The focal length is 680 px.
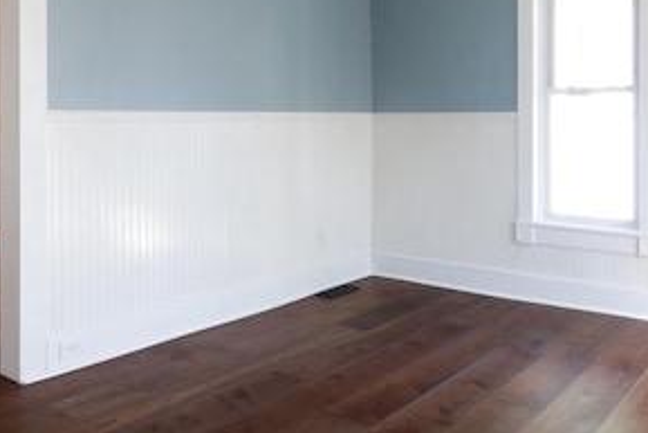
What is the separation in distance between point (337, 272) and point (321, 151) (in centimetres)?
90

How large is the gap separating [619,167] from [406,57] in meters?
1.68

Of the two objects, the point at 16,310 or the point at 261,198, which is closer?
the point at 16,310

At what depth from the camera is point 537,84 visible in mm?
4448

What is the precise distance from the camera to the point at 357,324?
13.6 ft

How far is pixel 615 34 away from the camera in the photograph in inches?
166

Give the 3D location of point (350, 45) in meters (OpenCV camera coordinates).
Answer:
(0.20, -1.29, 5.01)

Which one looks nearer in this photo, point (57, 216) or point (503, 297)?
point (57, 216)

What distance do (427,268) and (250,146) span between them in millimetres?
1676

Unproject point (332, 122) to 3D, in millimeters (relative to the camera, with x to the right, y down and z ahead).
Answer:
(67, -698, 4915)

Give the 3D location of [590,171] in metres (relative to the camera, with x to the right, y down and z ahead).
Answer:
(1.73, -0.31, 4.42)

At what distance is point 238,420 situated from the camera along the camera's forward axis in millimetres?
2886

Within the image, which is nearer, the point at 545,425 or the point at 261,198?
the point at 545,425

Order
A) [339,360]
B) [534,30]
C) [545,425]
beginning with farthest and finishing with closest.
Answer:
[534,30] → [339,360] → [545,425]

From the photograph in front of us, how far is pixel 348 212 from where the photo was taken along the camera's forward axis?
516cm

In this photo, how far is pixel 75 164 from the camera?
3322mm

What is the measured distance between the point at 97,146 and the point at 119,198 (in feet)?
0.99

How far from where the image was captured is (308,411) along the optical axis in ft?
9.72

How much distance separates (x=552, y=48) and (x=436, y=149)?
3.54 feet

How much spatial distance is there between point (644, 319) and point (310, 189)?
2.25m

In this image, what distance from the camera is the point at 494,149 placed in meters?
4.67

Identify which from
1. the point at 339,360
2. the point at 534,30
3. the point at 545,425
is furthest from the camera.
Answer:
the point at 534,30

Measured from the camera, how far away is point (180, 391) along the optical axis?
3.18 metres
